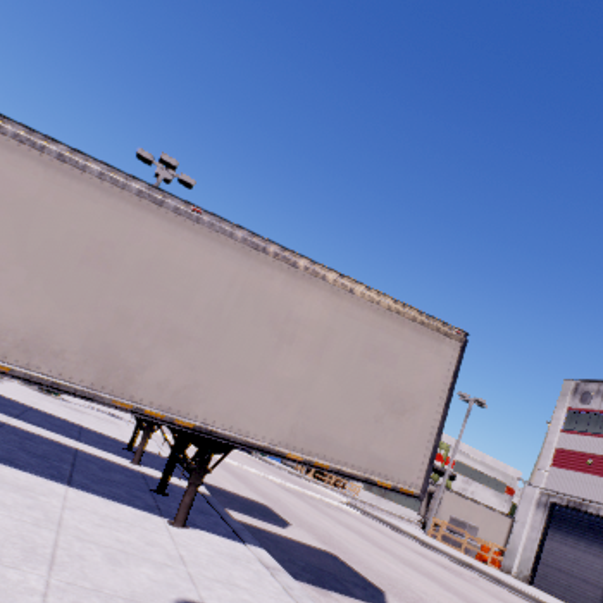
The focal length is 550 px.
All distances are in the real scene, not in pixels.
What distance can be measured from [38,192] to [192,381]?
296 centimetres

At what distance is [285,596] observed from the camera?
19.8 feet

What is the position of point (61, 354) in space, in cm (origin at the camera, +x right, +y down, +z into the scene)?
(-283, 65, 715)

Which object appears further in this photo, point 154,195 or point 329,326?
point 329,326

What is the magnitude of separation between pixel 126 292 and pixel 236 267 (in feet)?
4.77

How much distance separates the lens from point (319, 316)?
828 centimetres

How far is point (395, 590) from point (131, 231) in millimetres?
8712

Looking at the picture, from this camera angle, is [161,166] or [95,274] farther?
[161,166]

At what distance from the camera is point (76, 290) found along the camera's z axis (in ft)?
23.9

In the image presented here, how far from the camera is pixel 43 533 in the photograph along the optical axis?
5115 mm

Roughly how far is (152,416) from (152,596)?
305cm

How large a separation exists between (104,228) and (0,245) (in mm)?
1120

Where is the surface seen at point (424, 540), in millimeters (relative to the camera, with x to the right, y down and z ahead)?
(6720, 12890, 28785)

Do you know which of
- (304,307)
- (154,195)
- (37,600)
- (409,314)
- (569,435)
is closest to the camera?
(37,600)

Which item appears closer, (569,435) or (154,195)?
(154,195)

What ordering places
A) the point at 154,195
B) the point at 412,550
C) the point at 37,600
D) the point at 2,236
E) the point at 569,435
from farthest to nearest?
the point at 569,435 → the point at 412,550 → the point at 154,195 → the point at 2,236 → the point at 37,600

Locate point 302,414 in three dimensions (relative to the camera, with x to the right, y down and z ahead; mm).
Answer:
(58, 1645, 8025)

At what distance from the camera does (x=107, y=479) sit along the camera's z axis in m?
9.00

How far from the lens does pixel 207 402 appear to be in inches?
300

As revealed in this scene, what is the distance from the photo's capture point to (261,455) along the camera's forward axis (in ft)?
214

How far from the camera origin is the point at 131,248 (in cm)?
755

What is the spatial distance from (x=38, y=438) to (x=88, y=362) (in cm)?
409

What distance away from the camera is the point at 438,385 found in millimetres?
8819
